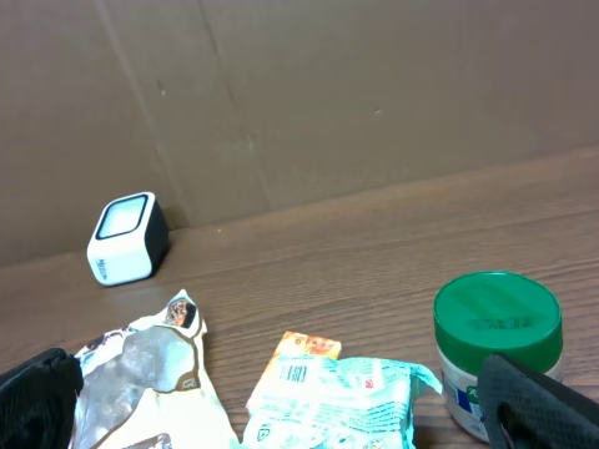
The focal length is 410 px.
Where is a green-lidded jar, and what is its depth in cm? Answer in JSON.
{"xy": [496, 309], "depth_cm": 22.9}
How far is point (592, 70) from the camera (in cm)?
50.5
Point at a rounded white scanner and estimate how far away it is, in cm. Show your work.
Location: (127, 248)
Opposite edges: (88, 249), (166, 229)
Apparent size = √((166 − 88)² + (249 − 229)²) = 81 px
Real size ≈ 11.5 cm
Depth = focal length × real size ÷ apparent size = 410 × 11.5 ÷ 81 = 58.2 cm
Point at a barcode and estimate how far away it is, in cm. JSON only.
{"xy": [293, 373], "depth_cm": 27.9}
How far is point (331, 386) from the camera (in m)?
0.260
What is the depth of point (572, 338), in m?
0.294
